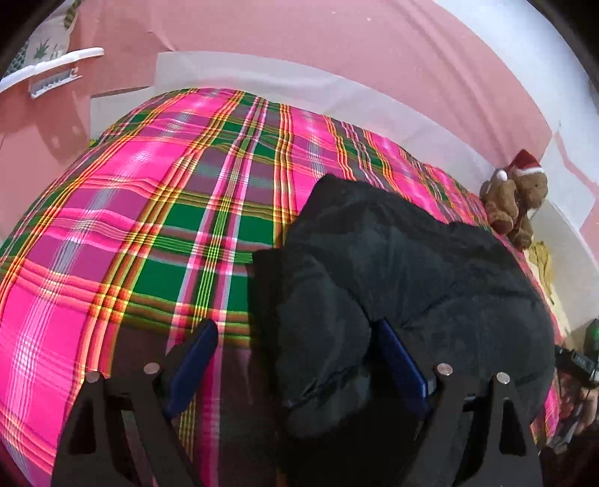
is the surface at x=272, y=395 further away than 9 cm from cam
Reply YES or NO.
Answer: YES
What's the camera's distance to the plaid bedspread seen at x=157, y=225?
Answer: ~18.3 cm
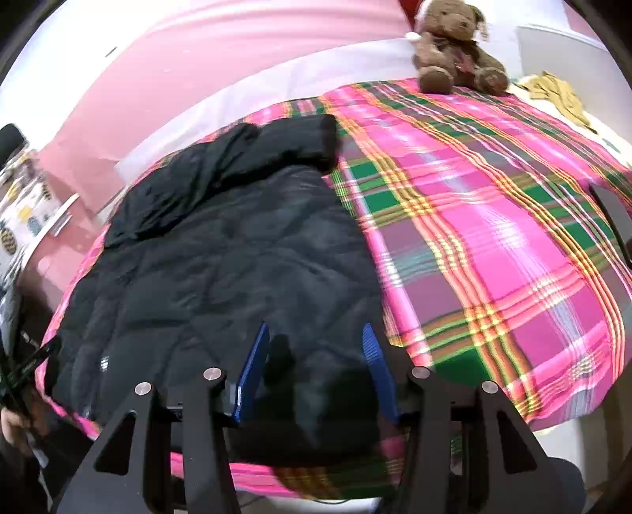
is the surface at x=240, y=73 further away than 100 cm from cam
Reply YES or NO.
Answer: NO
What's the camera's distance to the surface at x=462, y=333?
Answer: ~13.1 cm
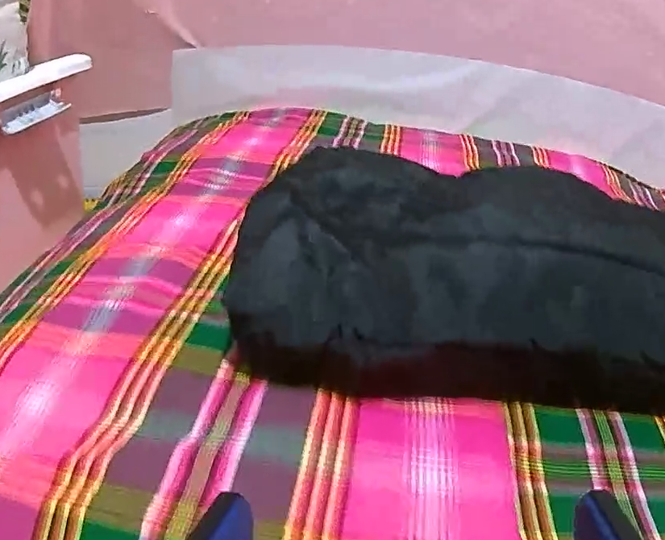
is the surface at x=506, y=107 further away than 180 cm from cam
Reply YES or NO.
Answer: NO
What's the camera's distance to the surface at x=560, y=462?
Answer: ~28.1 cm
